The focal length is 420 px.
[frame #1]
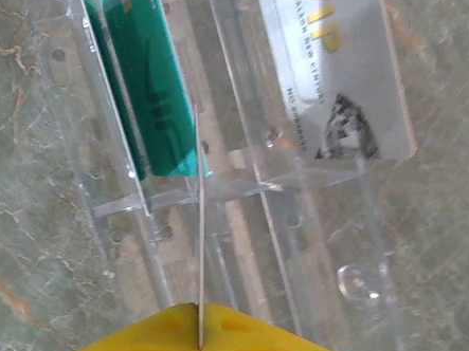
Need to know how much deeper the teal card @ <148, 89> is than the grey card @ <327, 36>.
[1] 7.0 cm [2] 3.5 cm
[2]
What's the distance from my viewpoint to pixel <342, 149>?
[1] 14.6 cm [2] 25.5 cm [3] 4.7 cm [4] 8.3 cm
[1]
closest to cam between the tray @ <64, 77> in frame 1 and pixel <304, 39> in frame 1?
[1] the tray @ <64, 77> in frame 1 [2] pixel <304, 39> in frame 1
[2]
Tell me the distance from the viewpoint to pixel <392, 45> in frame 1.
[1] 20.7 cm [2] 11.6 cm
[2]
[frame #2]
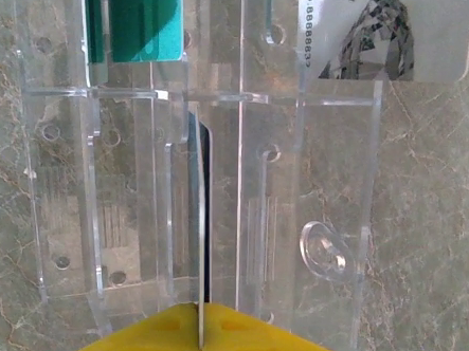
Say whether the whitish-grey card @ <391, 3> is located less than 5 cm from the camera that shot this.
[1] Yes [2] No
[2]
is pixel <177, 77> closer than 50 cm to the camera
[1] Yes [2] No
[1]
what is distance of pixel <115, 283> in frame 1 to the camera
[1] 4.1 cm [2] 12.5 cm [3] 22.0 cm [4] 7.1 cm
[3]
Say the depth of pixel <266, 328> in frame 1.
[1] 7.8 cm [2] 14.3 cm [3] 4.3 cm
[1]
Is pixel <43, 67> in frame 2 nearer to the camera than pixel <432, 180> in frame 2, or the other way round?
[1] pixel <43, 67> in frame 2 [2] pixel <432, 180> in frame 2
[1]
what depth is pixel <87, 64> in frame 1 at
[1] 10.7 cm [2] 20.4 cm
[2]
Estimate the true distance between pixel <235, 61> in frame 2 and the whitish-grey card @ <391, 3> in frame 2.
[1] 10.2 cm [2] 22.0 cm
[1]
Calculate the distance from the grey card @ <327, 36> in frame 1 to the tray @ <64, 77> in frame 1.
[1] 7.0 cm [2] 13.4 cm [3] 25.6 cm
[2]
